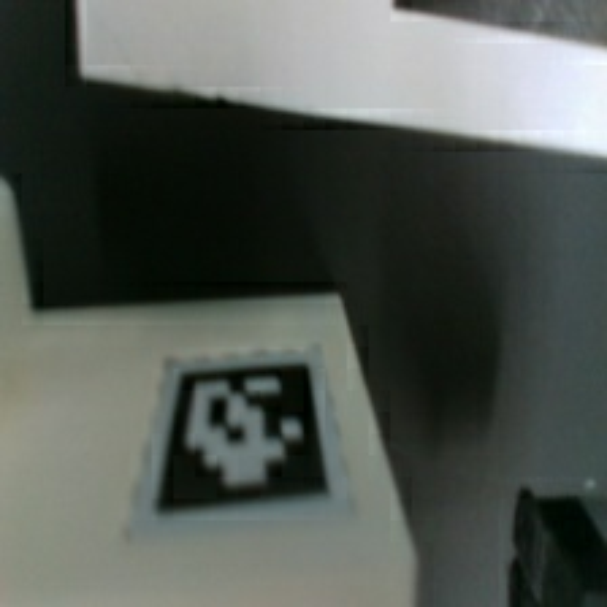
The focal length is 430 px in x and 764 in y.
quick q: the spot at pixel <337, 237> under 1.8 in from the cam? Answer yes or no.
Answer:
no
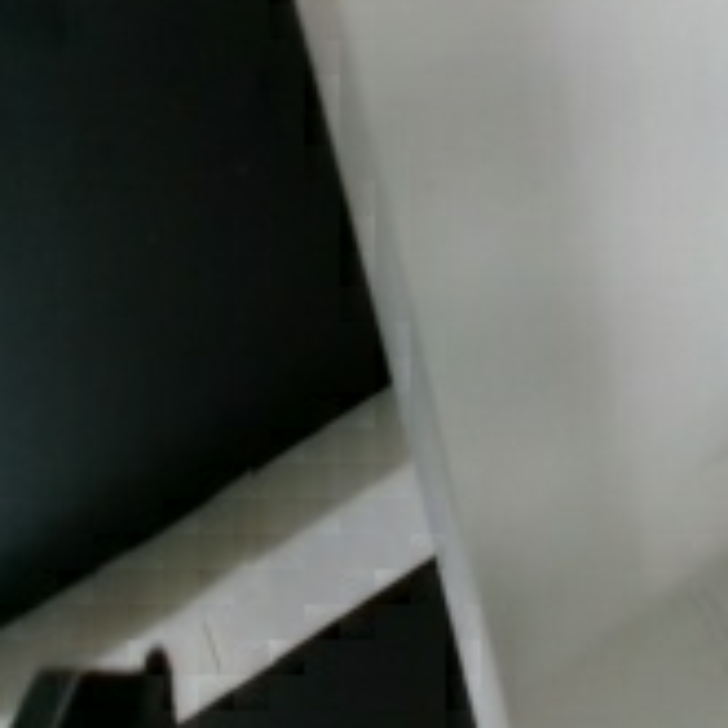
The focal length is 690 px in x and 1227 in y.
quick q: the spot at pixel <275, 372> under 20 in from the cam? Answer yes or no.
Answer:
yes
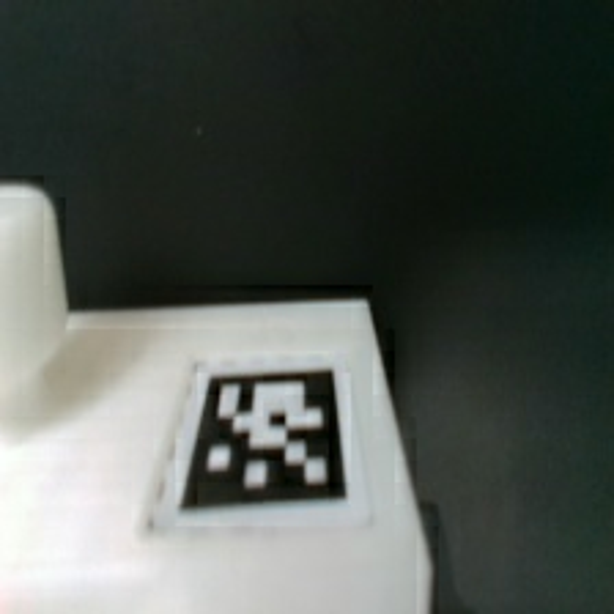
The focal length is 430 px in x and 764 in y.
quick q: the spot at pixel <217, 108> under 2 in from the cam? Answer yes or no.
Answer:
no
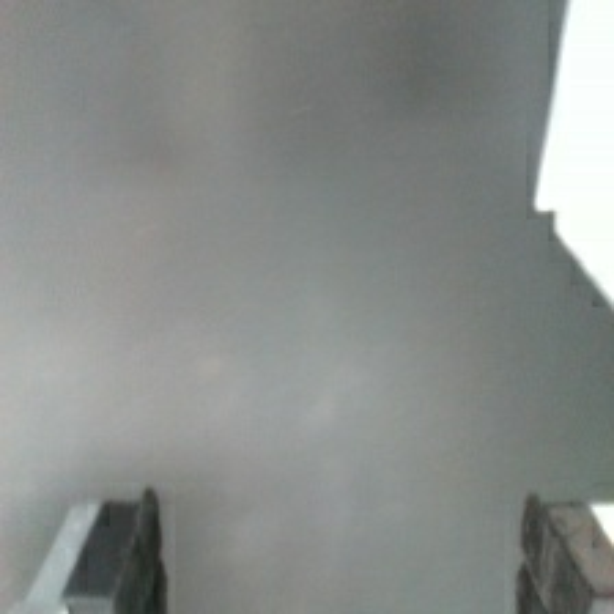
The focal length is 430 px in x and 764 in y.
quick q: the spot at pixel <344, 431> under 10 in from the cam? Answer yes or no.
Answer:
yes
